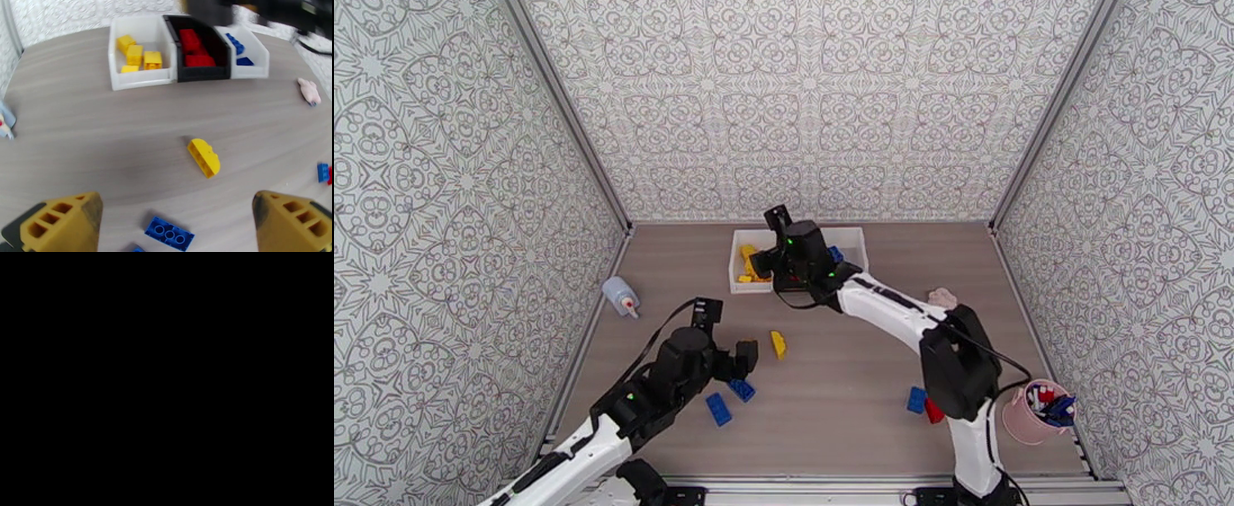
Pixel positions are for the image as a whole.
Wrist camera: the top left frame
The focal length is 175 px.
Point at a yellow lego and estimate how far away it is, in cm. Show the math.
Pixel: (204, 156)
Opposite edges: (193, 138), (216, 173)
Size in pixels = √((216 − 193)² + (173 − 138)²) = 42 px
Real size ≈ 6.4 cm
Distance = focal length × real size ÷ size in pixels = 175 × 6.4 ÷ 42 = 26.7 cm
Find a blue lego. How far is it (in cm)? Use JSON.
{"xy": [169, 233], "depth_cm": 20.2}
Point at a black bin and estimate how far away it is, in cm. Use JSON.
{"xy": [203, 74], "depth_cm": 33.2}
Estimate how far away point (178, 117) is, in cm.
31.5
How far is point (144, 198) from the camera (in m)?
0.235
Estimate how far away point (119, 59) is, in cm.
35.8
